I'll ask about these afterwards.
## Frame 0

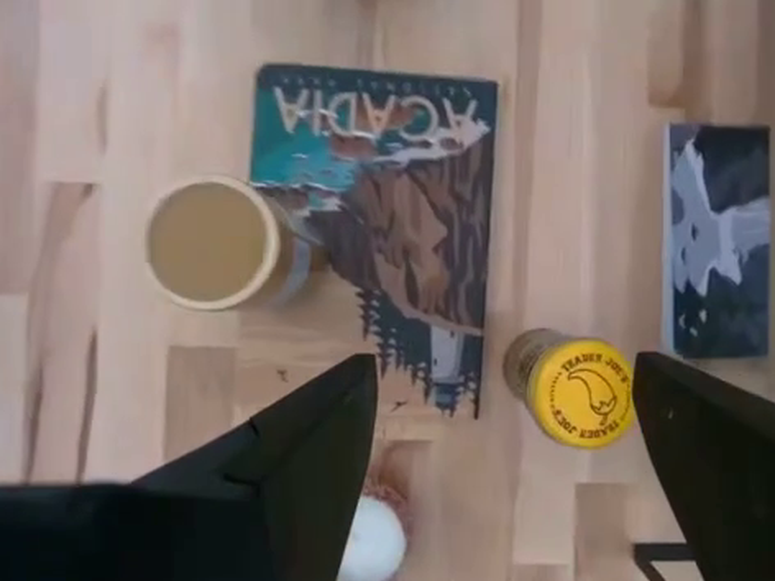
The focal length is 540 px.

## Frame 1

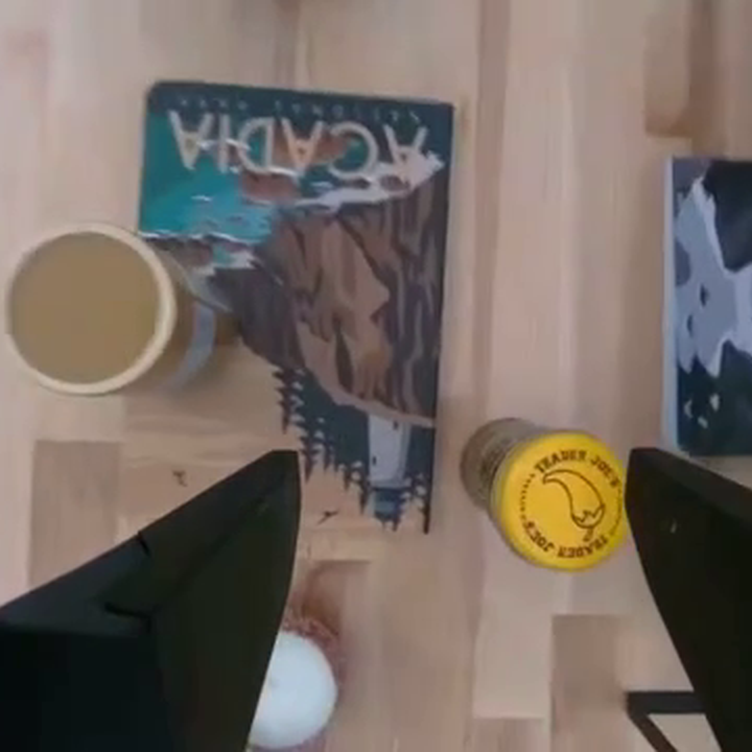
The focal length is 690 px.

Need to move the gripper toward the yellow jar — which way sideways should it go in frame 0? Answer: right
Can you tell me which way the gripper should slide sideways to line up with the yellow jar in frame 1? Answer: right
